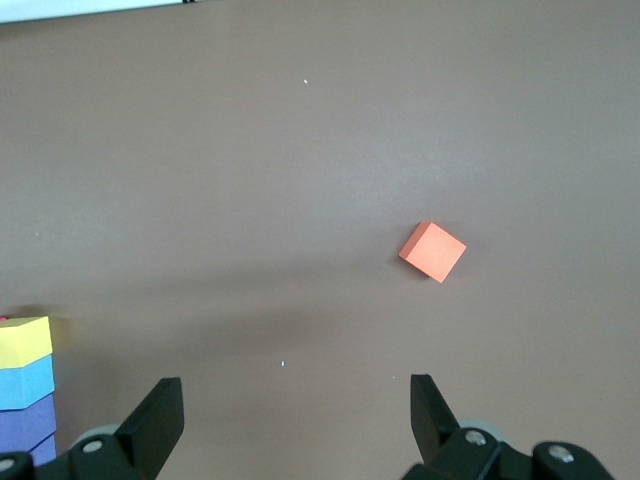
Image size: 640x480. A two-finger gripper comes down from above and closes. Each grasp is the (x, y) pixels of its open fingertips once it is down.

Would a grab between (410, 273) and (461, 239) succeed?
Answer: Yes

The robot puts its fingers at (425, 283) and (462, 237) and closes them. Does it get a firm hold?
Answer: Yes

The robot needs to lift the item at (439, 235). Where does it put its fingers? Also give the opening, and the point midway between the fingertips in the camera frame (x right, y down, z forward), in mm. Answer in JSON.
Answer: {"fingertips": [[402, 238], [455, 266]], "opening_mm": 86, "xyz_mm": [152, 16, 552]}

